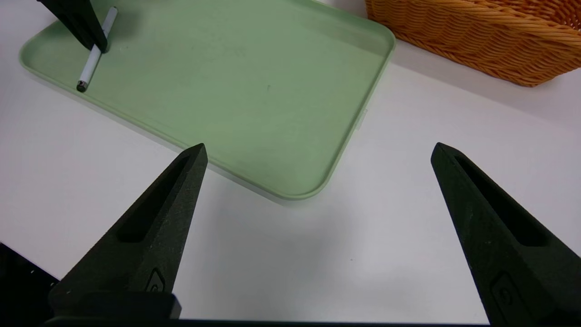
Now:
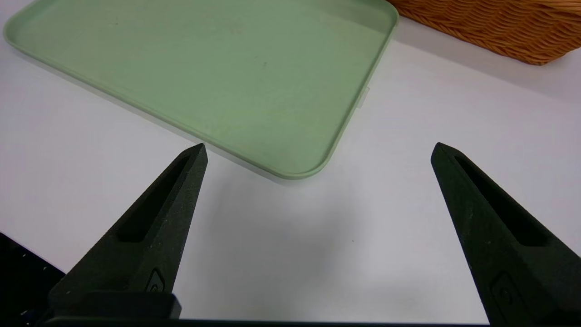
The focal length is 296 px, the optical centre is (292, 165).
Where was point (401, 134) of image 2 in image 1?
[398, 154]
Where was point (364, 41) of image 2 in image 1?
[362, 64]
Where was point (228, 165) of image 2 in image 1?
[230, 185]
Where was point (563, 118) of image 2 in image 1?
[555, 139]
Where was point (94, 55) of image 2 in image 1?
[103, 78]
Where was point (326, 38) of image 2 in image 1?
[326, 61]
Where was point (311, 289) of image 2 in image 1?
[310, 308]
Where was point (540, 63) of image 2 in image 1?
[531, 85]
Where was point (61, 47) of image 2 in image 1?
[72, 69]
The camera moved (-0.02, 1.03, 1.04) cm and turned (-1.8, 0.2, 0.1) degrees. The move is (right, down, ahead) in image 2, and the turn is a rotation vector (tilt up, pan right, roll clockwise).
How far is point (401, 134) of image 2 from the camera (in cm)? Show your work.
Same point in image 1: (398, 154)
Lens distortion: small
Corrected for the turn = (398, 154) rotated by (1.8, -0.2, -0.1) degrees = (397, 145)
Shift in y = 145 - 134 = 11 px
Pixels from centre = 145 - 165 = -20 px
Depth = (focal length × move down - pixels from centre × move ahead) / shift = (296 × 1.03 - (-20) × 1.04) / 11 = (304.88 - (-20.8)) / 11 = 325.68 / 11 = 29.6 cm
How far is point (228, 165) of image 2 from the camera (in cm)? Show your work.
Same point in image 1: (230, 185)
Lens distortion: small
Corrected for the turn = (230, 185) rotated by (1.8, -0.2, -0.1) degrees = (229, 176)
Shift in y = 176 - 165 = 11 px
Pixels from centre = 176 - 165 = 11 px
Depth = (focal length × move down - pixels from centre × move ahead) / shift = (296 × 1.03 - 11 × 1.04) / 11 = (304.88 - 11.44) / 11 = 293.44 / 11 = 26.7 cm
